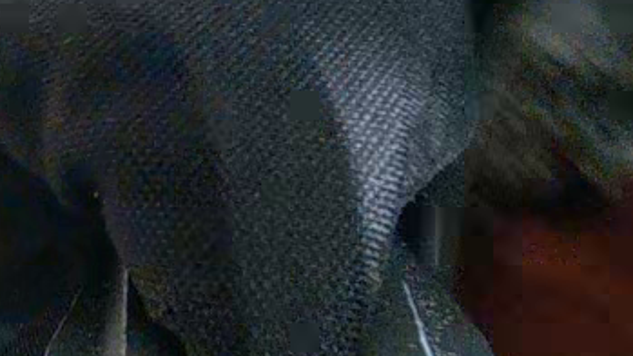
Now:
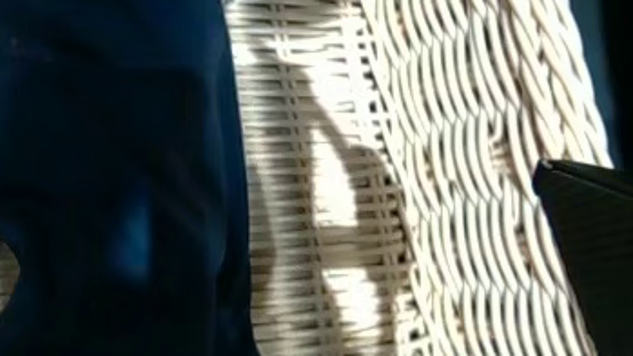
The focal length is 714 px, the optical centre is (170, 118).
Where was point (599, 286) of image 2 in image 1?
on the gripper
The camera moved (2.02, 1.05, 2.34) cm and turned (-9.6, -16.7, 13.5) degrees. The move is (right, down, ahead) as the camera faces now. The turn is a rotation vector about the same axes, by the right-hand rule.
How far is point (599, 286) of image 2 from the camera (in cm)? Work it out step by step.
Match in image 1: it moves with the camera, so can't triangulate
Depth by eye ≈ 8.9 cm
